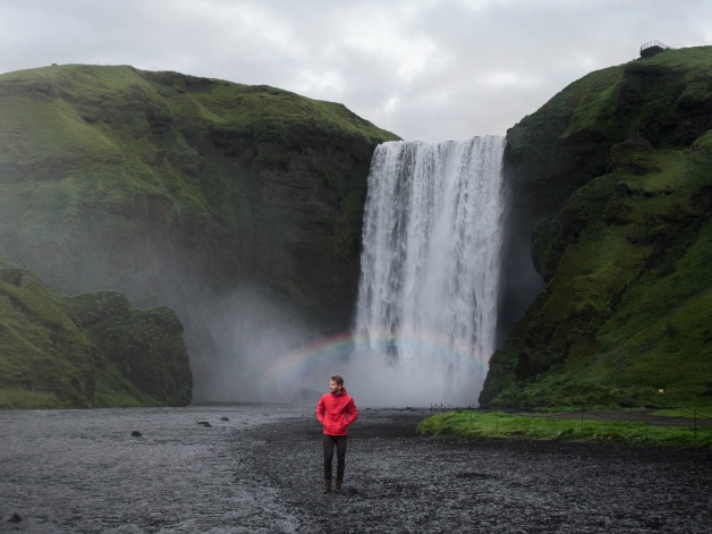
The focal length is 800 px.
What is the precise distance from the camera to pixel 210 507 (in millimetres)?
19619

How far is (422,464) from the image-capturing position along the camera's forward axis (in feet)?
95.4

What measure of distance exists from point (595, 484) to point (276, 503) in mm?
9259

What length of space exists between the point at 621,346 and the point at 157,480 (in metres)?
48.1

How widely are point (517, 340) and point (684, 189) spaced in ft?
72.5

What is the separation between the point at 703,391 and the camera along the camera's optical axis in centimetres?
5136

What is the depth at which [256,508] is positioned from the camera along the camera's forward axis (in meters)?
19.4

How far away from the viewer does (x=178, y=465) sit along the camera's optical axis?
28826mm

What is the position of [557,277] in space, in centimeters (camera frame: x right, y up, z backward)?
(1957, -100, -7828)

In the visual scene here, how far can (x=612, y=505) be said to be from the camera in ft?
63.6

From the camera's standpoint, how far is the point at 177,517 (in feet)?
59.5

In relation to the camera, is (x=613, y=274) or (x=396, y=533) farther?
(x=613, y=274)

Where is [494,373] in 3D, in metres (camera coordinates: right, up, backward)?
(13.30, -10.21, -76.94)

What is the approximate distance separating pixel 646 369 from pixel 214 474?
4116cm

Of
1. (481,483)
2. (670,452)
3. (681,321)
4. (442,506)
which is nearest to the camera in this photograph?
(442,506)

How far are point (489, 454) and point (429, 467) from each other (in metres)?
5.56

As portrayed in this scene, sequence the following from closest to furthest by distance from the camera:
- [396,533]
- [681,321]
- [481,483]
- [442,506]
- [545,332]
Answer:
[396,533] < [442,506] < [481,483] < [681,321] < [545,332]

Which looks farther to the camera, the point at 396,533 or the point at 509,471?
the point at 509,471

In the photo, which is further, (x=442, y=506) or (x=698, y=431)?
(x=698, y=431)

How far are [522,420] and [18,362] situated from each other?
5013 cm

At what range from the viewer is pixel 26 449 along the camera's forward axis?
1321 inches

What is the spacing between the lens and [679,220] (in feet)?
252

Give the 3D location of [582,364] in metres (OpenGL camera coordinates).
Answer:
(18.46, -7.96, -65.73)
